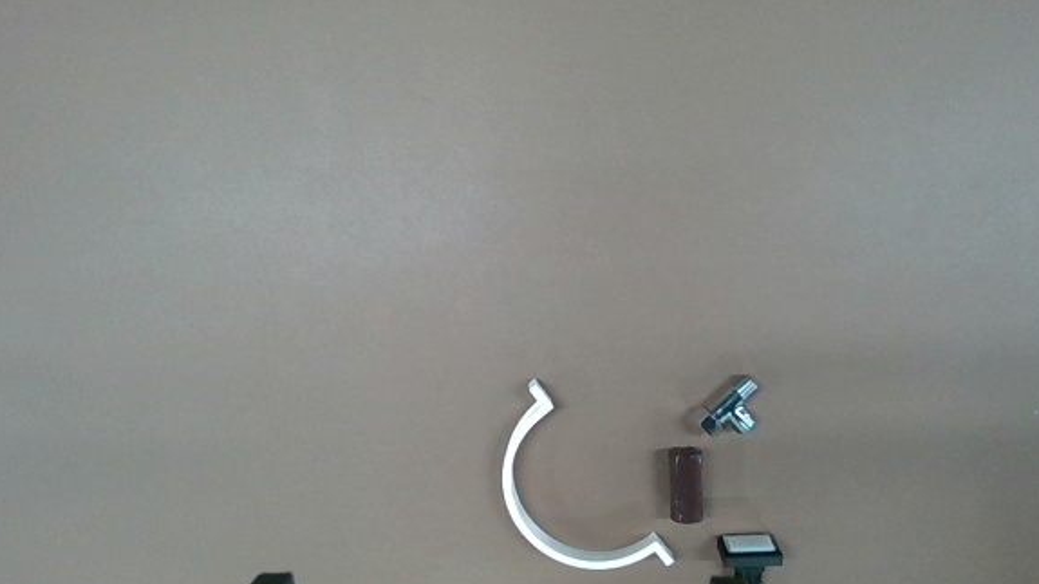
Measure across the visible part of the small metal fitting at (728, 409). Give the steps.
Physical span: about 4.6 cm
Edges: (726, 430), (731, 378)
Span in pixels = sqrt((731 - 726)^2 + (430 - 378)^2) = 52 px
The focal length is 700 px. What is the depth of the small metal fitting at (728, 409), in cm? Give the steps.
Depth = focal length * physical span / span in pixels = 700 * 4.6 / 52 = 61.9 cm
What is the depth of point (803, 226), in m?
0.595
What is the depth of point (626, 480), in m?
0.627
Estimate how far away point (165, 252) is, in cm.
62.0
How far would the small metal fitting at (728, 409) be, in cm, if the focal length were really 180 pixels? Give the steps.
Depth = focal length * physical span / span in pixels = 180 * 4.6 / 52 = 15.9 cm
